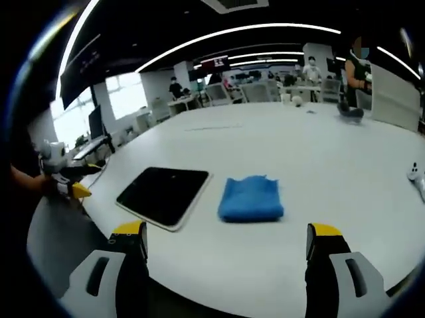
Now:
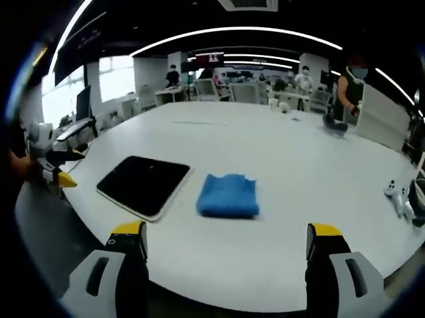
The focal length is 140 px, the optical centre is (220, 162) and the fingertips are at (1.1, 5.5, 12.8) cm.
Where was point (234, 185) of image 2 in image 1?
[256, 187]
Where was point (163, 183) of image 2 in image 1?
[183, 192]
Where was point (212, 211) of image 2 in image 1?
[234, 215]
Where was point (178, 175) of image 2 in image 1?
[197, 182]
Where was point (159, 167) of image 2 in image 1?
[179, 176]
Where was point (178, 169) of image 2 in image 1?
[197, 176]
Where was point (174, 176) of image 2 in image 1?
[194, 184]
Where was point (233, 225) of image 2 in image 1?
[256, 229]
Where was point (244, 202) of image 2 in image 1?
[267, 204]
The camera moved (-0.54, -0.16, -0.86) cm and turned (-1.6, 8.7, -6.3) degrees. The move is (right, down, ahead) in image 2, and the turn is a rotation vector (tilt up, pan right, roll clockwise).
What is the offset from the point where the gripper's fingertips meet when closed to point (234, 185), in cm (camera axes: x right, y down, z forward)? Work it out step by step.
In image 1: (256, 187)
Lens distortion: small
With the camera's turn undone = (256, 187) rotated by (1.6, -8.7, 6.3) degrees = (231, 185)
Parallax in x = 231 − 234 = -3 px, too small to triangulate
Depth ≈ 25.2 cm
Right of the camera = (x − centre x) × depth / focal length = (234 − 220) × 25.2 / 140 = 2.5 cm
Down from the camera = (y − centre y) × depth / focal length = (185 − 162) × 25.2 / 140 = 4.1 cm
Offset = (right, down, depth) − fingertips = (2.5, 4.1, 25.2) − (1.1, 5.5, 12.8) = (1.4, -1.4, 12.4) cm
Between the fingers? no
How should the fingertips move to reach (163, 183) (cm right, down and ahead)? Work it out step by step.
In image 1: (183, 192)
Lens distortion: small
With the camera's turn undone = (183, 192) rotated by (1.6, -8.7, 6.3) degrees = (156, 184)
Parallax in x = 156 − 163 = -7 px, too small to triangulate
Depth ≈ 27.0 cm
Right of the camera ≈ -11.8 cm
Down from the camera ≈ 4.5 cm
Offset = (right, down, depth) − fingertips = (-11.8, 4.5, 27.0) − (1.1, 5.5, 12.8) = (-12.9, -1.0, 14.2) cm
Between the fingers? no
